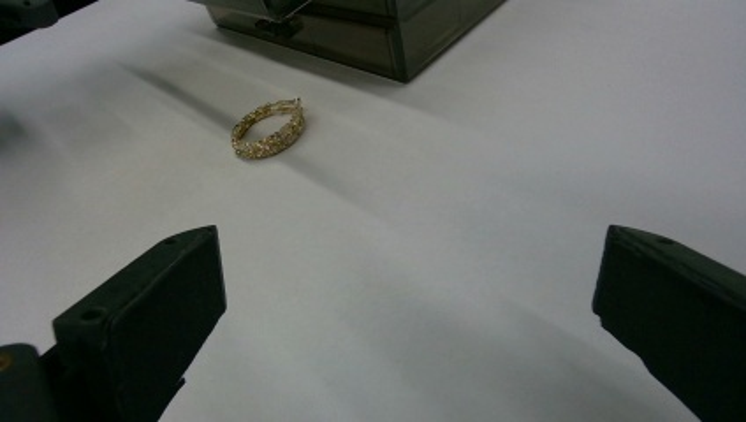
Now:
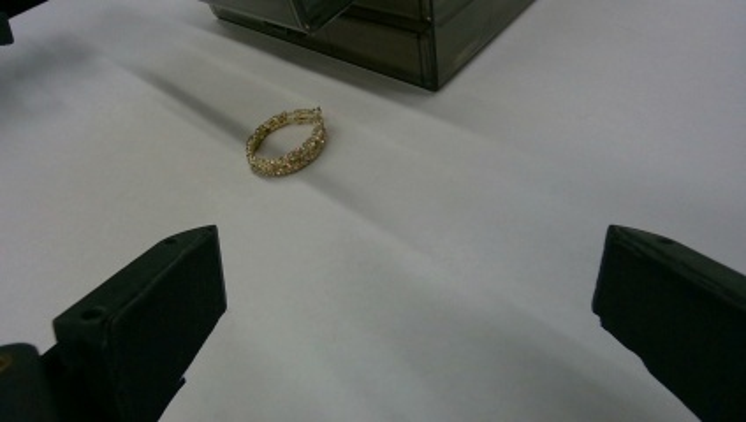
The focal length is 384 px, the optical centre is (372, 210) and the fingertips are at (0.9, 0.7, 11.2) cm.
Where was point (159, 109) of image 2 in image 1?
[158, 105]
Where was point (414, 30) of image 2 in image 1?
[382, 26]
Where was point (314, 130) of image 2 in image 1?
[292, 117]
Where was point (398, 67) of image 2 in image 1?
[373, 62]
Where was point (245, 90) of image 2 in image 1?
[236, 87]
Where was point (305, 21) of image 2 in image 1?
[273, 12]
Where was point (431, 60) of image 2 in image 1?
[400, 53]
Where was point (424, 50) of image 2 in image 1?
[393, 44]
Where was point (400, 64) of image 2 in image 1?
[374, 59]
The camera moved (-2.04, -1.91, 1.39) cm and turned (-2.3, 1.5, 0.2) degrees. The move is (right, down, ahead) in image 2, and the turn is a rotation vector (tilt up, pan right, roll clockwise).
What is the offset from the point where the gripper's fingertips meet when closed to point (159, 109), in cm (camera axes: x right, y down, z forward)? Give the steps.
Match in image 1: (158, 105)
Lens distortion: small
Corrected for the turn = (158, 105) rotated by (2.3, -1.5, -0.2) degrees = (142, 87)
Parallax in y = 87 − 109 = -22 px
Pixels from centre = 87 − 210 = -123 px
Depth = (focal length × move down − pixels from centre × move ahead) ÷ parallax = (384 × (-1.91) − (-123) × 1.39) ÷ (-22) = (-733.44 − (-170.97)) ÷ (-22) = -562.47 ÷ (-22) = 25.6 cm
Right of the camera ≈ -14.4 cm
Down from the camera ≈ -6.8 cm
From the fingertips = (right, down, depth) − fingertips = (-14.4, -6.8, 25.6) − (0.9, 0.7, 11.2) = (-15.3, -7.5, 14.4) cm
Between the fingers? no
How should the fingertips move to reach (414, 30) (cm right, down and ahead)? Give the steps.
Match in image 1: (382, 26)
Lens distortion: small
Corrected for the turn = (382, 26) rotated by (2.3, -1.5, -0.2) degrees = (371, 7)
Parallax in x = 371 − 414 = -43 px
Pixels from centre = 371 − 372 = -1 px
Depth = (focal length × move right − pixels from centre × move ahead) ÷ parallax = (384 × (-2.04) − (-1) × 1.39) ÷ (-43) = (-783.36 − (-1.39)) ÷ (-43) = -781.97 ÷ (-43) = 18.2 cm
Right of the camera = (x − centre x) × depth ÷ focal length = (414 − 372) × 18.2 ÷ 384 = 2.0 cm
Down from the camera = (y − centre y) × depth ÷ focal length = (30 − 210) × 18.2 ÷ 384 = -8.5 cm
From the fingertips = (right, down, depth) − fingertips = (2.0, -8.5, 18.2) − (0.9, 0.7, 11.2) = (1.1, -9.2, 7.0) cm
Between the fingers? no
